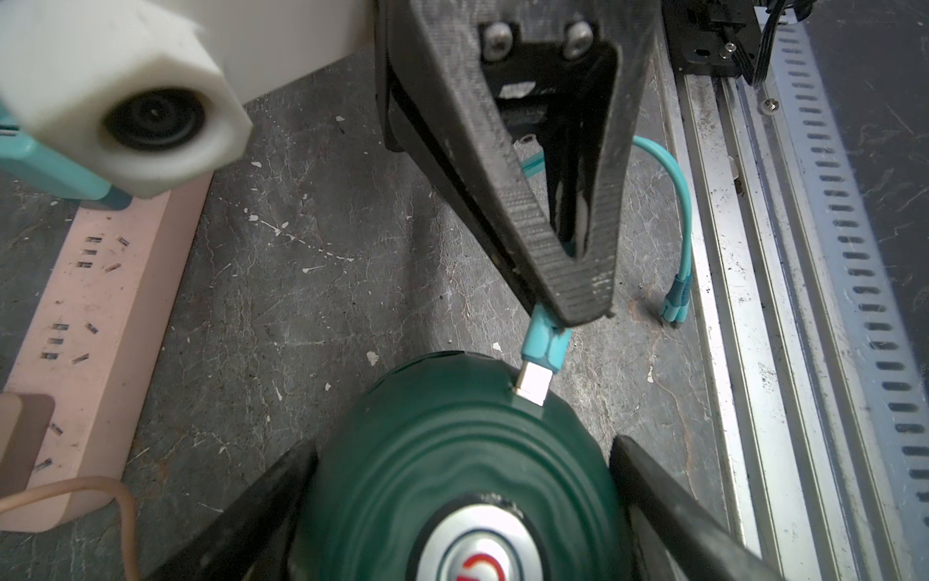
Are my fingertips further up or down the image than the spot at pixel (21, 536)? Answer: Up.
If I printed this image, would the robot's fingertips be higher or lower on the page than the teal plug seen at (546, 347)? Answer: Lower.
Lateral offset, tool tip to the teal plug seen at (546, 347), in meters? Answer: 0.020 m right.
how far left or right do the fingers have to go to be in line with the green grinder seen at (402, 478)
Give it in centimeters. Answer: 1.2 cm left.
